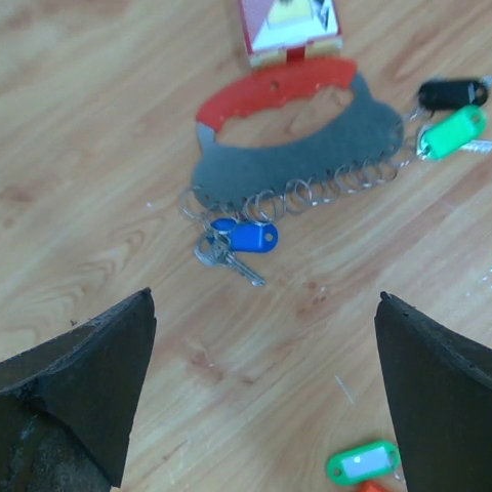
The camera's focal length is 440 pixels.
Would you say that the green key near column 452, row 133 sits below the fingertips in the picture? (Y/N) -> N
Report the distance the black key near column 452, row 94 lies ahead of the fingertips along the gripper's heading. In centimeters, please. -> 19.5 centimeters
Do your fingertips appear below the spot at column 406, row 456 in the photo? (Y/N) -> N
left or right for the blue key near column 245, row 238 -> left
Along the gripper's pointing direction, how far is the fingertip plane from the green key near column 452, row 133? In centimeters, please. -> 17.1 centimeters
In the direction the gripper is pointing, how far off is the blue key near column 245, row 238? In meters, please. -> 0.118 meters
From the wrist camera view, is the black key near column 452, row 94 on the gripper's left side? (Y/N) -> N
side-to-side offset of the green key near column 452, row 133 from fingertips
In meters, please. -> right 0.126 meters
